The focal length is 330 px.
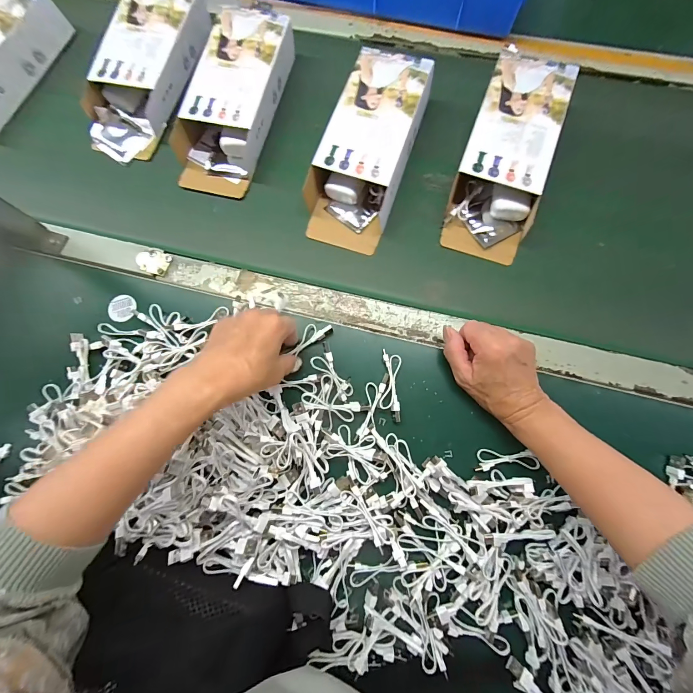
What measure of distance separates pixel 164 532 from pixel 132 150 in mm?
496

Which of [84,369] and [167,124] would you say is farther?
[167,124]

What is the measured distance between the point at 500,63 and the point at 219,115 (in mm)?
361

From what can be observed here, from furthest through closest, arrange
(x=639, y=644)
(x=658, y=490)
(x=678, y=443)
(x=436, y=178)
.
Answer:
(x=436, y=178)
(x=678, y=443)
(x=639, y=644)
(x=658, y=490)

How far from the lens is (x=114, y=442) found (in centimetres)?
22.6

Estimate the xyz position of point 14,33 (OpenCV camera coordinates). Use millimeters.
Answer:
(-463, -436, 457)

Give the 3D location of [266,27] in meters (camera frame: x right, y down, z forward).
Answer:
(-0.108, -0.428, 0.439)

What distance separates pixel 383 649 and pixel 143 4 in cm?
83.5

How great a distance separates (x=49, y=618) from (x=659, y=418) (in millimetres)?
554

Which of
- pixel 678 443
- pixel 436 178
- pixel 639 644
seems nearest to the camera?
pixel 639 644

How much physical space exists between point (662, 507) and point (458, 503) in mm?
150

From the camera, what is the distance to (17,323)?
0.422 meters

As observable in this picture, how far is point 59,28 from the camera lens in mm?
493

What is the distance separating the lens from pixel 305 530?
12.70 inches

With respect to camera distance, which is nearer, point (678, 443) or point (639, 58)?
point (678, 443)

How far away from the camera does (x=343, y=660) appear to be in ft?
1.027

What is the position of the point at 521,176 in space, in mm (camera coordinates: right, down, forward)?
(202, -196, 378)

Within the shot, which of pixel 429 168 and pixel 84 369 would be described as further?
pixel 429 168

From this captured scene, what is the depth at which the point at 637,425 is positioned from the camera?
1.161 ft

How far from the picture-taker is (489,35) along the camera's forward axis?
0.466m

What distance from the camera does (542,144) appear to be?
0.383 m

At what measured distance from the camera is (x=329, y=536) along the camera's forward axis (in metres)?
0.327

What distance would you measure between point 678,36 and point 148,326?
93.8 cm
